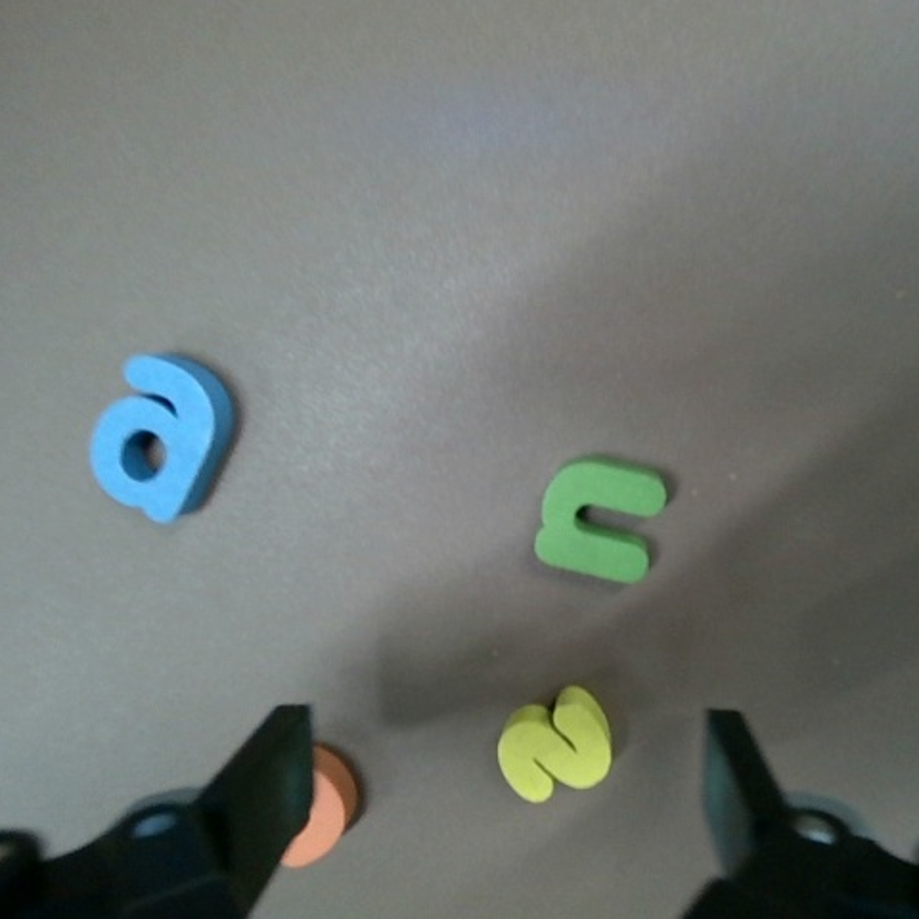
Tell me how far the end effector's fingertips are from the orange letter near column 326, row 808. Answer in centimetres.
5
